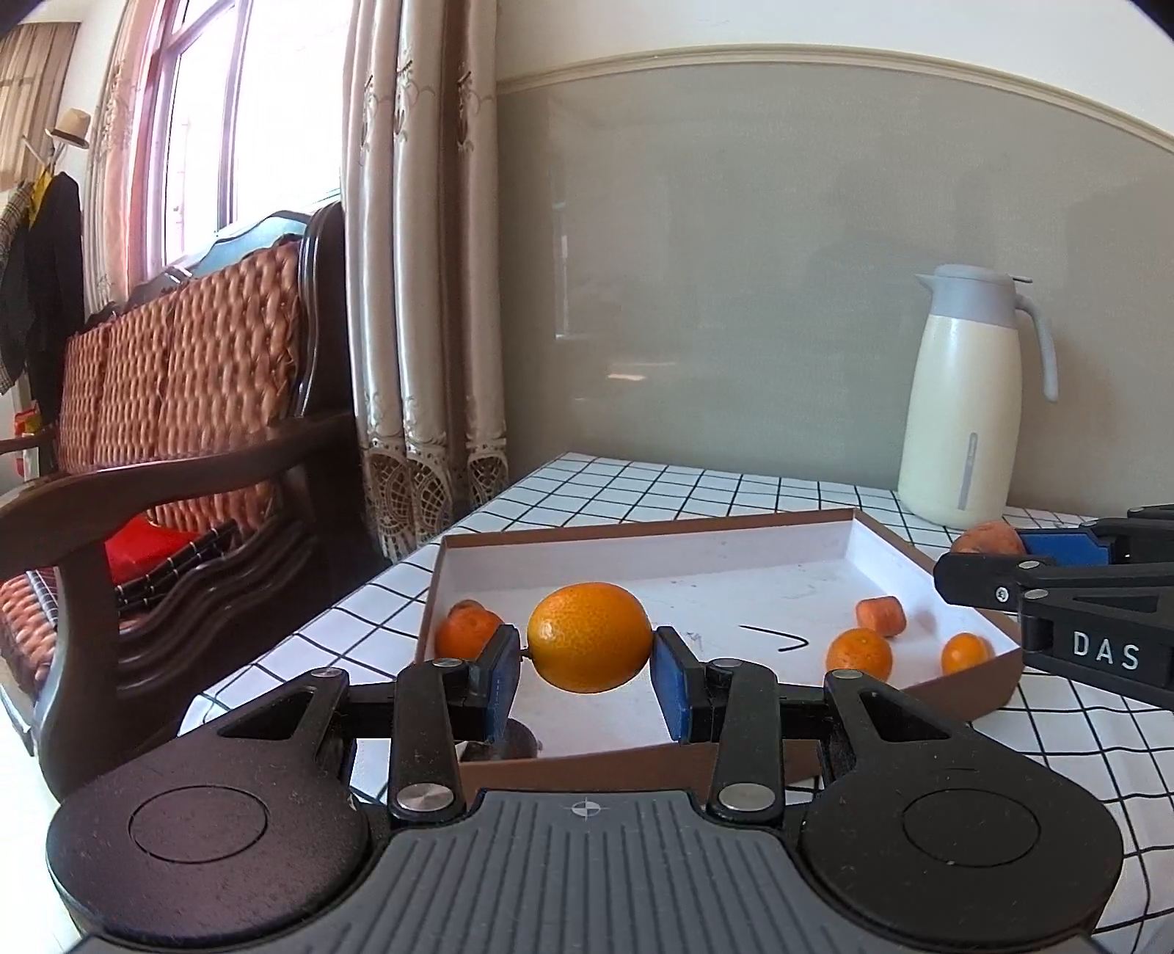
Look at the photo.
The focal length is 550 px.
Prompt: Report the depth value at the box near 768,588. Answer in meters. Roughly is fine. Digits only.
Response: 0.39

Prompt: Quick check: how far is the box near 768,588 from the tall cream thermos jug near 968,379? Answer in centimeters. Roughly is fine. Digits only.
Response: 31

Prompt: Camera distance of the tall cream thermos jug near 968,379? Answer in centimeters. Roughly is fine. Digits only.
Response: 44

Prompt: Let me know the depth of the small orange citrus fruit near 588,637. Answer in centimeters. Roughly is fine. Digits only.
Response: 14

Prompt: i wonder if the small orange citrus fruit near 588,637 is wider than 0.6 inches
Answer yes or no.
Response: yes

